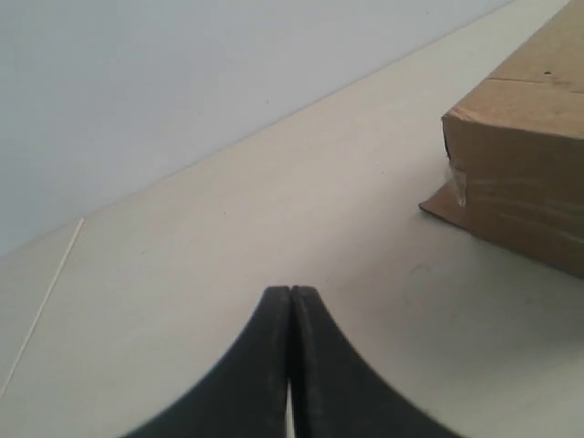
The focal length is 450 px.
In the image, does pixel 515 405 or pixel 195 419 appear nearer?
pixel 195 419

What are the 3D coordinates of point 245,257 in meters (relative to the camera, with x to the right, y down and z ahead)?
(-0.045, 0.059, 0.449)

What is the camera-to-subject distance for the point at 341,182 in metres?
0.476

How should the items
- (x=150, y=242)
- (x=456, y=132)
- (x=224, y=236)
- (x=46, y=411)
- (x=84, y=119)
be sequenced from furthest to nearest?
(x=84, y=119), (x=150, y=242), (x=224, y=236), (x=46, y=411), (x=456, y=132)

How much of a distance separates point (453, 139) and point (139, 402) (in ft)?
1.019

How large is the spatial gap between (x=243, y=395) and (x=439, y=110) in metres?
0.479

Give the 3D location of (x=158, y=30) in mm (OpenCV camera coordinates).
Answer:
(-167, -213, 572)

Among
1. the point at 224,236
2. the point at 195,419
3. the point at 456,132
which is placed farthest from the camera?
the point at 224,236

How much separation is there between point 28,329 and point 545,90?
0.568 m

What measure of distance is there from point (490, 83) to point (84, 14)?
48.0 centimetres

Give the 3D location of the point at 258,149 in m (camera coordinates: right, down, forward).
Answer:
(-0.045, -0.070, 0.632)

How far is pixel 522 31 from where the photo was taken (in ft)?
1.807

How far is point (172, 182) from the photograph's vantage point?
0.675 meters

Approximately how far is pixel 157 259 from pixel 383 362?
0.315 meters

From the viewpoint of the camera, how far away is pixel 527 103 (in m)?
0.258

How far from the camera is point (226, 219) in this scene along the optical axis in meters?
0.523

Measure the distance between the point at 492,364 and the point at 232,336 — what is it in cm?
19.9

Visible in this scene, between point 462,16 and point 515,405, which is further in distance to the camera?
point 462,16

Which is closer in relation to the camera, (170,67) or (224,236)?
(224,236)

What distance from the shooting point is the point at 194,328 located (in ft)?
1.313

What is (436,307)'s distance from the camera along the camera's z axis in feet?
1.012

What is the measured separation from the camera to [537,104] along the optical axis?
0.832 feet

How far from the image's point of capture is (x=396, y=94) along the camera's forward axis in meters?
0.572
